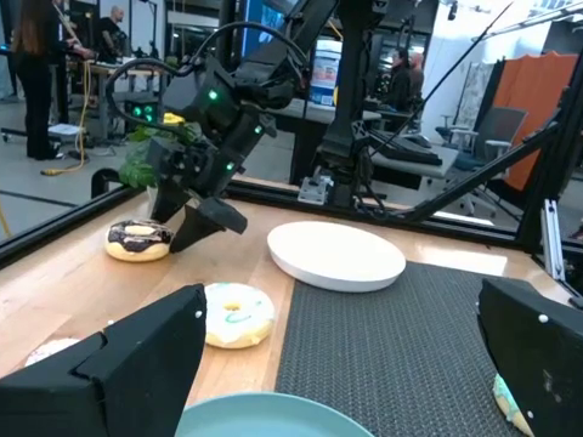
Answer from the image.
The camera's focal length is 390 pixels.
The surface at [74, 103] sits 413.9 cm from the camera.
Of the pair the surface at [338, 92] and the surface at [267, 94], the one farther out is the surface at [338, 92].
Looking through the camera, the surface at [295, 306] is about 44.6 cm away.
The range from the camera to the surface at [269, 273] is 50.7 cm.
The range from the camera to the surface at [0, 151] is 354.3 cm.
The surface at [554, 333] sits 7.5 cm from the camera.
